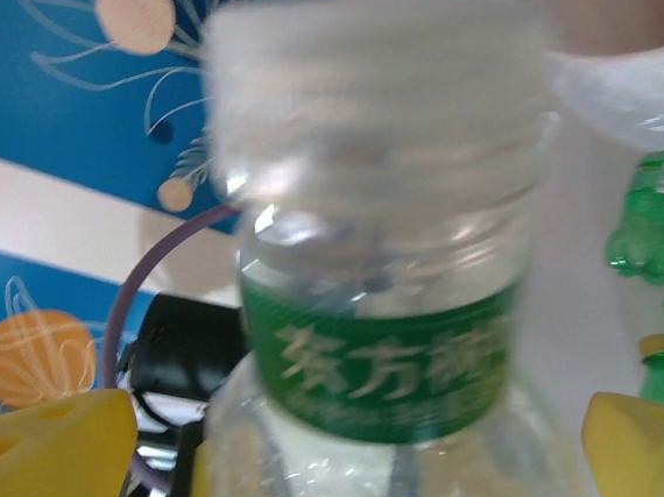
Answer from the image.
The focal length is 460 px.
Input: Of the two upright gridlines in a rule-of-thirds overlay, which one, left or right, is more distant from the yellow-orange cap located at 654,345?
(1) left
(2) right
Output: 1
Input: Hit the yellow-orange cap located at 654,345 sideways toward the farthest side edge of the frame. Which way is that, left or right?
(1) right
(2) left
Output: 2
